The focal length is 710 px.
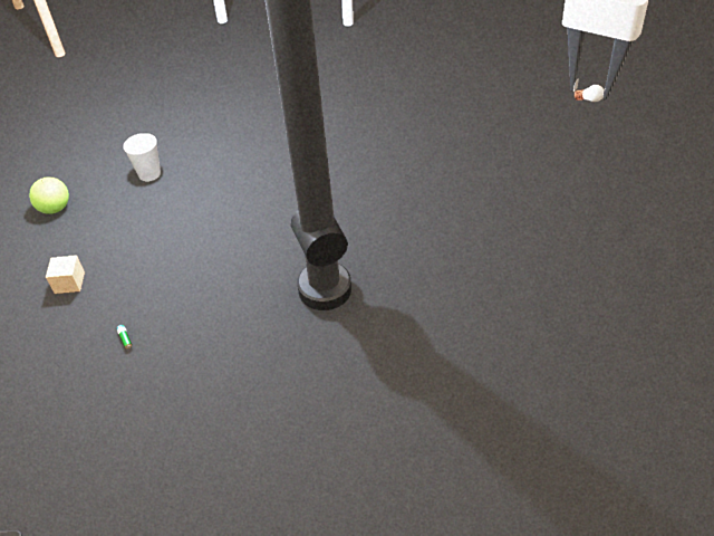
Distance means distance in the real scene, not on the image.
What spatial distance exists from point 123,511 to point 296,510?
26.8 centimetres

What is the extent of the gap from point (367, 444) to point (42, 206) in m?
0.889

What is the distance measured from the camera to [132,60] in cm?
197.9

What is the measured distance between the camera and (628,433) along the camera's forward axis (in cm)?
114.8

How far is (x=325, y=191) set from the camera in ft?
3.798

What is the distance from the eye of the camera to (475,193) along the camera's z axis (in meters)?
1.542

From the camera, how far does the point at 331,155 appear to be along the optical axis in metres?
1.651

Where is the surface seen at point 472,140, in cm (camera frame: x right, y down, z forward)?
(26.5, -29.5, 166.7)

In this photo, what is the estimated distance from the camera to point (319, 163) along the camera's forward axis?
3.640 ft

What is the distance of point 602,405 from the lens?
3.882ft

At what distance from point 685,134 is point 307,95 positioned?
102.4 cm

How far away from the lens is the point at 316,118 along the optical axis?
105.1 cm

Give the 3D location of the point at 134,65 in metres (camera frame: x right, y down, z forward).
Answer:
(-0.622, -0.566, 1.962)

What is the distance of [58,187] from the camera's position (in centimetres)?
152.0

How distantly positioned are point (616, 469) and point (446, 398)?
0.275 meters

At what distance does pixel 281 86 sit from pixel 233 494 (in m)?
0.620

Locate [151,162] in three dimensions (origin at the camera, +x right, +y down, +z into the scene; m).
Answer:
(-0.462, -0.237, 1.579)
